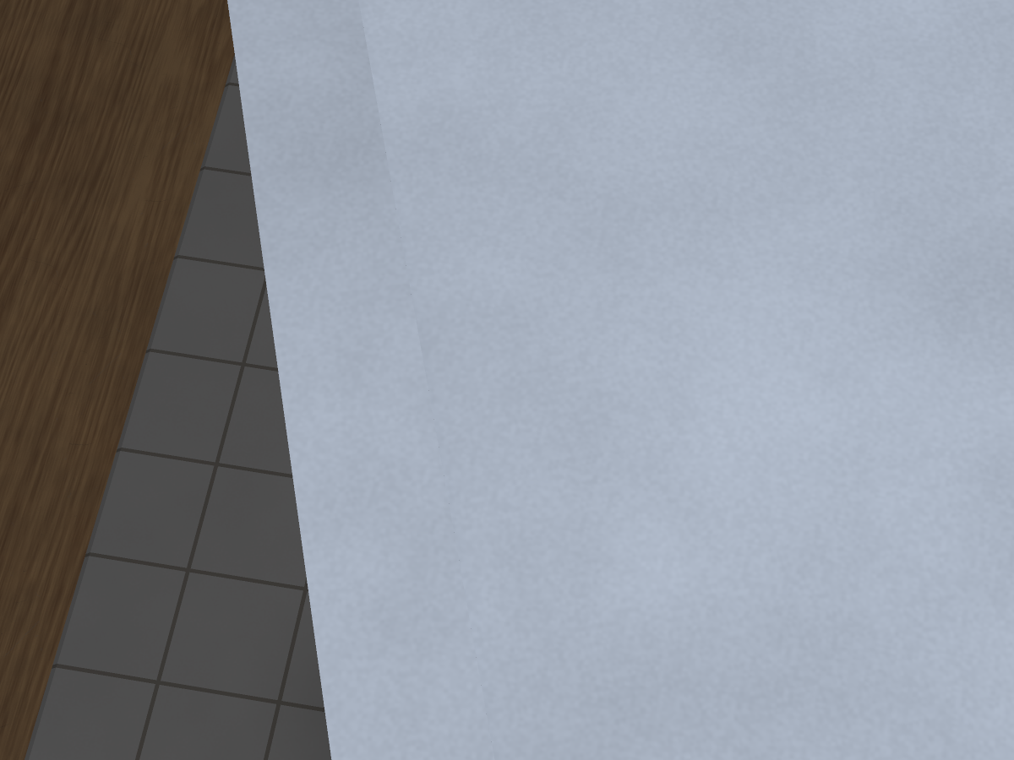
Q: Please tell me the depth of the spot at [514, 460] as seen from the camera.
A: The depth at the spot at [514, 460] is 21.5 centimetres.
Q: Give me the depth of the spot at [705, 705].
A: From the look of it, the spot at [705, 705] is 20.2 centimetres from the camera.
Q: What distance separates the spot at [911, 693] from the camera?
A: From the viewpoint of this photo, the spot at [911, 693] is 20.3 centimetres away.
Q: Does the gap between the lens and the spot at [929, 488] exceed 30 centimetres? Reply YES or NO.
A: NO.
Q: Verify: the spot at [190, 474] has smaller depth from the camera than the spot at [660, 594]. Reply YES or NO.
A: NO.
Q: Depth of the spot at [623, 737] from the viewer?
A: In this image, the depth of the spot at [623, 737] is roughly 20.0 centimetres.
